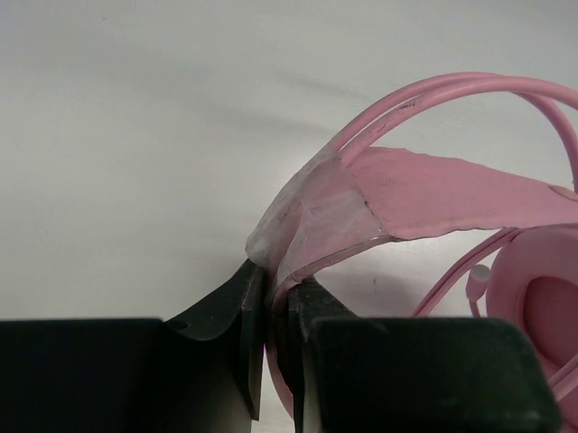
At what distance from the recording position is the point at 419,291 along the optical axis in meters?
0.291

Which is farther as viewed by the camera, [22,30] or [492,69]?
[492,69]

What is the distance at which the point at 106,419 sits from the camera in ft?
0.096

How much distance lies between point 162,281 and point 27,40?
0.725 ft

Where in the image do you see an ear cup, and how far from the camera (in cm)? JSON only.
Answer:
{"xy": [542, 311], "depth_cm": 17.4}

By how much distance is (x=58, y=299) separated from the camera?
25.0 centimetres

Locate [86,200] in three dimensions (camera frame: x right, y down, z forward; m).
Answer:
(-0.155, -0.016, 0.264)

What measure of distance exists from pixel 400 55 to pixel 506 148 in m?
0.132

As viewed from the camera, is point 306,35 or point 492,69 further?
point 492,69

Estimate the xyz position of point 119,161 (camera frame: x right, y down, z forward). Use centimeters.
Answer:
(-13.4, -4.7, 27.3)

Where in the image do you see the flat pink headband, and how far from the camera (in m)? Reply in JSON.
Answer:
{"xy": [433, 194], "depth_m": 0.110}

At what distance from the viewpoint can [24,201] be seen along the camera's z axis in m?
0.258

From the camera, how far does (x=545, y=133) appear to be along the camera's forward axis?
1.108ft

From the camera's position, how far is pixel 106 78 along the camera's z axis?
11.11 inches

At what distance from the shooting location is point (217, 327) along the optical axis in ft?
0.234

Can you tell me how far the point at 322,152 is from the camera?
126mm

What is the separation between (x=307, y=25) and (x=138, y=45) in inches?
5.81

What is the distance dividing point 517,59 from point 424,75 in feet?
0.344
